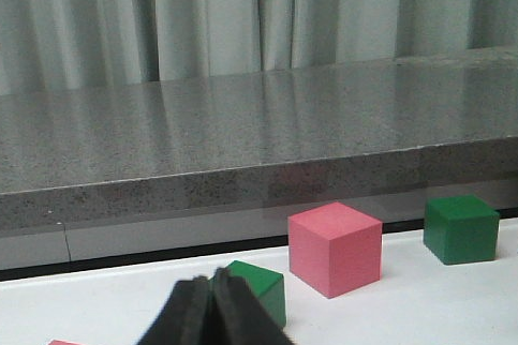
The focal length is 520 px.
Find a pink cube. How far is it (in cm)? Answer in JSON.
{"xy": [335, 240], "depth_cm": 45.2}
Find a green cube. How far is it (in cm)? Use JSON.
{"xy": [461, 225], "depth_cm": 49.0}
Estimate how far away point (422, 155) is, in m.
0.54
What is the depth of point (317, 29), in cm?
115.0
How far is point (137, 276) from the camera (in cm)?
53.4
